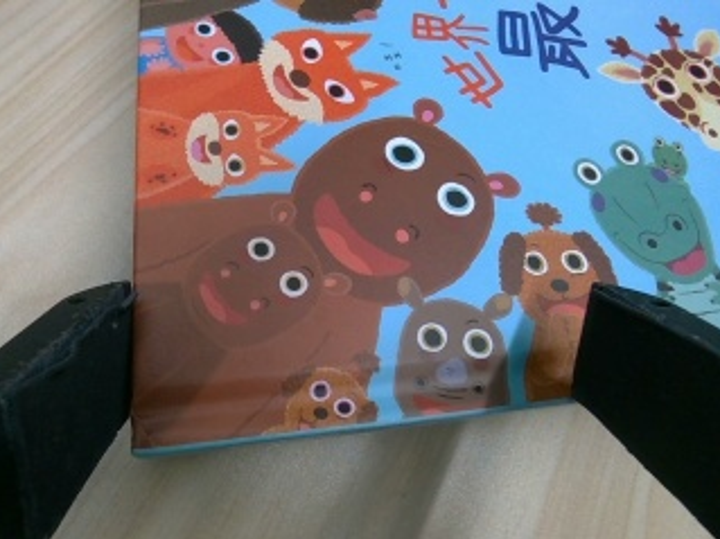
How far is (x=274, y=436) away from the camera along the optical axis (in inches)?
3.04

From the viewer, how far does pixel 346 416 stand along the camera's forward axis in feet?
0.30

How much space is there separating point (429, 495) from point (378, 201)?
2.91 inches

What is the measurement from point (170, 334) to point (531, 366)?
0.07 m

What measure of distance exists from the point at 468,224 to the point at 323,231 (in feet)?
0.11

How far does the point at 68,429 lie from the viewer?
6.2 centimetres

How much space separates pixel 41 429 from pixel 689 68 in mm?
184

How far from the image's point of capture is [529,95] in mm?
134

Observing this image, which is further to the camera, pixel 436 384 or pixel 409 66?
pixel 409 66

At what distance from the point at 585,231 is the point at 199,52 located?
101mm

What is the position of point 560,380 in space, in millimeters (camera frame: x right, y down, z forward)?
(36, 20, 93)

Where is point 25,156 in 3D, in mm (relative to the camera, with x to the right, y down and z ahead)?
(-93, -32, 128)

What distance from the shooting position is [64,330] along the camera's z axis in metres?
0.06

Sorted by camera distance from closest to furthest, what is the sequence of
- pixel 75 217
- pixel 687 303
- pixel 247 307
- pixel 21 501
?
1. pixel 21 501
2. pixel 247 307
3. pixel 687 303
4. pixel 75 217

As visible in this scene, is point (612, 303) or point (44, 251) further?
point (44, 251)

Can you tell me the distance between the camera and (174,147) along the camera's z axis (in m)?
0.09

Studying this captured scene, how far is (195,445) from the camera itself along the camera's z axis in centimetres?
7.4

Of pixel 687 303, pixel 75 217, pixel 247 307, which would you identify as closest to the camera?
pixel 247 307

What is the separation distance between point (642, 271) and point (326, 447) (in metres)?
0.08

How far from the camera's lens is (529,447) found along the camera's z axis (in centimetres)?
13.5

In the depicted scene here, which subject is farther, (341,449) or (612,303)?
(341,449)

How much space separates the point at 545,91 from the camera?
0.14 meters

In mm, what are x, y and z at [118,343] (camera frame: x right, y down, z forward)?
(-38, 12, 74)
